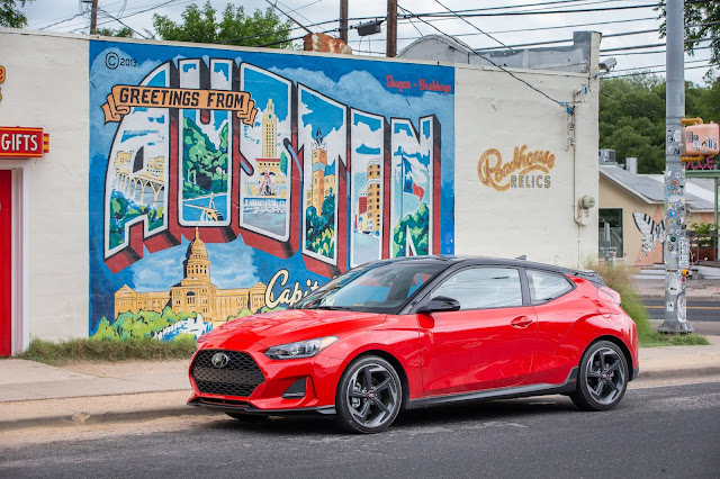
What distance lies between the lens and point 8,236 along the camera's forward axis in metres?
12.9

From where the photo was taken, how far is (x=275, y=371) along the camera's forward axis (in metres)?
8.04

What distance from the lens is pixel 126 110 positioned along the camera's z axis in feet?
44.7

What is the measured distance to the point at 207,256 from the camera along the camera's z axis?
1418 centimetres

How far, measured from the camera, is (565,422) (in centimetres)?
932

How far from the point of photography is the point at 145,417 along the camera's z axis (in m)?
9.44

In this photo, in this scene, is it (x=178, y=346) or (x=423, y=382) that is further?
(x=178, y=346)

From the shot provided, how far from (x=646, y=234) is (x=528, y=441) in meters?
36.8

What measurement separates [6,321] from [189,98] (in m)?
4.02

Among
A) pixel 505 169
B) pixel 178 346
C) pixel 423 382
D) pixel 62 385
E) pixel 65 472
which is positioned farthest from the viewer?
pixel 505 169

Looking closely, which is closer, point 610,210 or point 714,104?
point 714,104

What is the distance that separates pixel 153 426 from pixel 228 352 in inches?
51.6

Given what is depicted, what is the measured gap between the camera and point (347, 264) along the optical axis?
608 inches

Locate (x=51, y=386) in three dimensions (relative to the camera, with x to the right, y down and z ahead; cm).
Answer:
(-341, 162, 1072)

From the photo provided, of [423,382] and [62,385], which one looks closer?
[423,382]

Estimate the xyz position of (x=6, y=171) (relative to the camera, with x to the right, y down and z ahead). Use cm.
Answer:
(-474, -91, 1300)

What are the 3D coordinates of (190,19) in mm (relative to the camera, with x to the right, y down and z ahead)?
(-8158, -10597, 46719)

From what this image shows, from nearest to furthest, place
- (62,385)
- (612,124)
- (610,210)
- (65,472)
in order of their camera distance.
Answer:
1. (65,472)
2. (62,385)
3. (610,210)
4. (612,124)

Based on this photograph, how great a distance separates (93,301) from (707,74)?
28.1 m

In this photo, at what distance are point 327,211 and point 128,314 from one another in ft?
11.6

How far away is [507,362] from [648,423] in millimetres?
1458

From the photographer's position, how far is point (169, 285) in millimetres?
13898

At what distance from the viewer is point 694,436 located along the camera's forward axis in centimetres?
857
